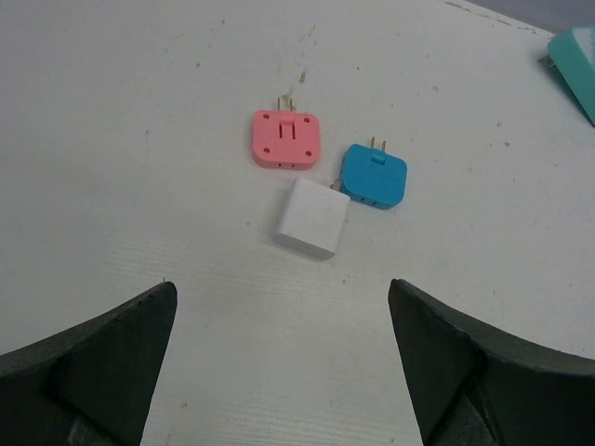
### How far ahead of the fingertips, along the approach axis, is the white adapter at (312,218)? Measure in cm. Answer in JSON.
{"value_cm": 13.0}

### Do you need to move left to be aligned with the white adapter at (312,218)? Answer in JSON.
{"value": false}

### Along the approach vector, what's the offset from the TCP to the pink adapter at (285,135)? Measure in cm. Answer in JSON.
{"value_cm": 21.1}

